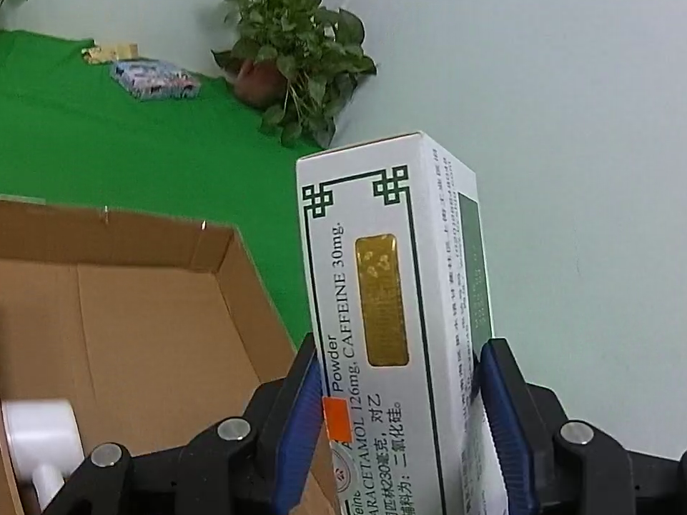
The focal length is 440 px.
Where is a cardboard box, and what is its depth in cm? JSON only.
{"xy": [392, 221], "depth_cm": 10.2}
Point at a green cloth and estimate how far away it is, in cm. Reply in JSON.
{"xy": [117, 157], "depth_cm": 55.1}
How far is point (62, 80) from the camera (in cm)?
59.9
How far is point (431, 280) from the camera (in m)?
0.099
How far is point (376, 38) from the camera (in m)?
0.989
